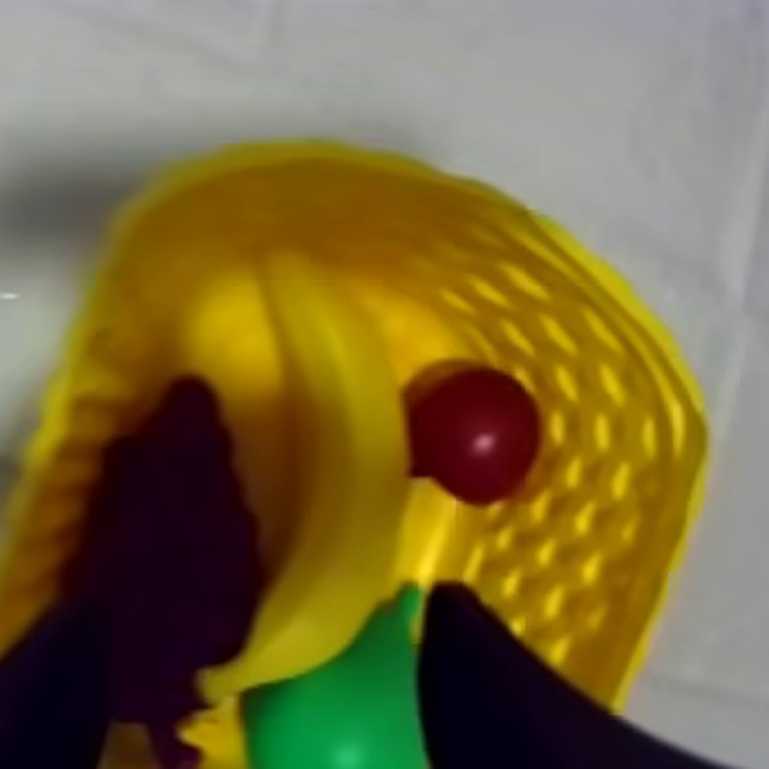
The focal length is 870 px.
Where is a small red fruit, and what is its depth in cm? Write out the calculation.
Position in the image: (475, 432)
Edge pixels: (473, 363), (473, 504)
Size in pixels = 504 - 363 = 141 px
Real size ≈ 4.7 cm
Distance from the camera = focal length × real size / size in pixels = 870 × 4.7 / 141 = 29.0 cm
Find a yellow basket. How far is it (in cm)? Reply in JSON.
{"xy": [600, 381], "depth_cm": 26.3}
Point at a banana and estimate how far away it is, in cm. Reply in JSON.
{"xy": [329, 481], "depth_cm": 27.4}
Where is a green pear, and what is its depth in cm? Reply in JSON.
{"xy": [340, 725], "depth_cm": 26.0}
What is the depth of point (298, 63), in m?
0.295
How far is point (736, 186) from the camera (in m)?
0.336
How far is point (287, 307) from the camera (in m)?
0.283
